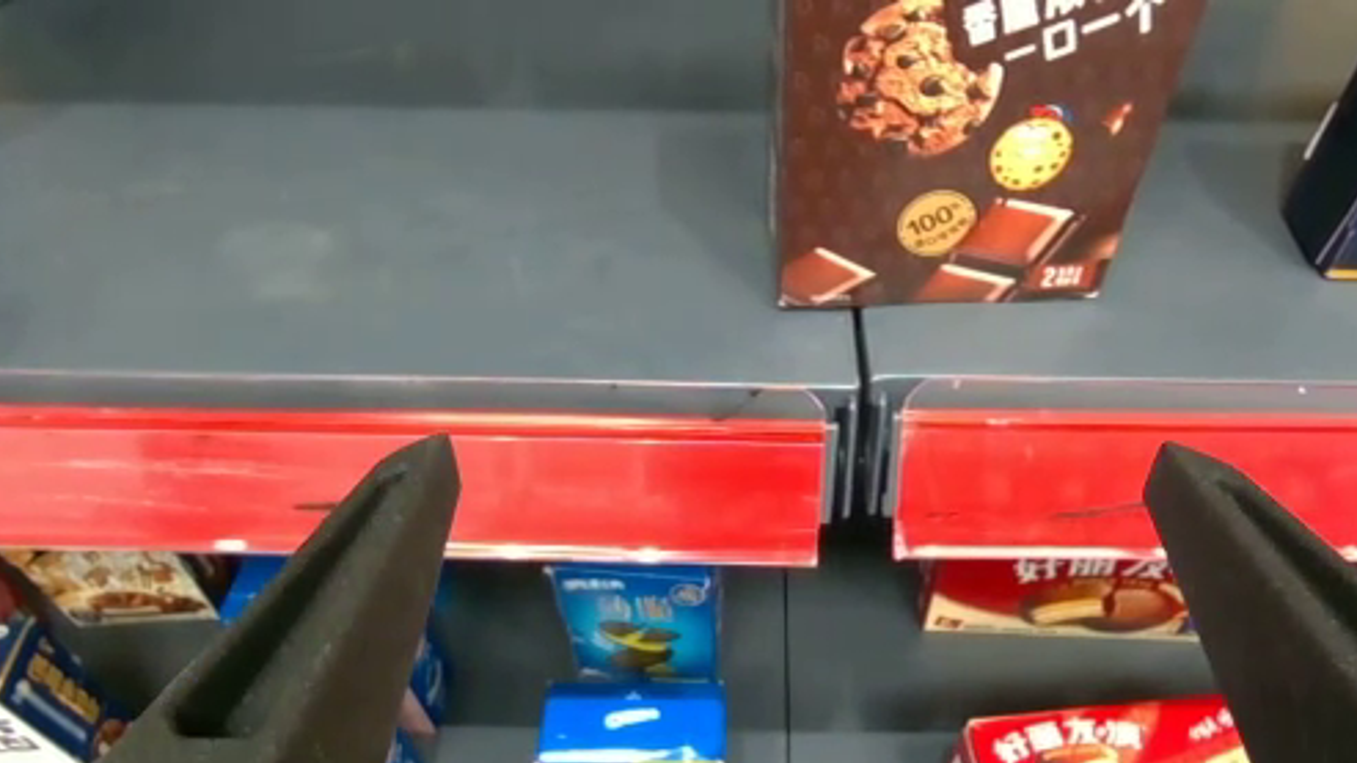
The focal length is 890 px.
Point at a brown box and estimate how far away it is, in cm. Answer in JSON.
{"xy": [973, 108], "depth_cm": 21.9}
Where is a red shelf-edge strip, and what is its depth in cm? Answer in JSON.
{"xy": [23, 477], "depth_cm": 24.4}
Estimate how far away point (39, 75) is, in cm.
33.6
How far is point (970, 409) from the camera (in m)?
0.24
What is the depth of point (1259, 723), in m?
0.10
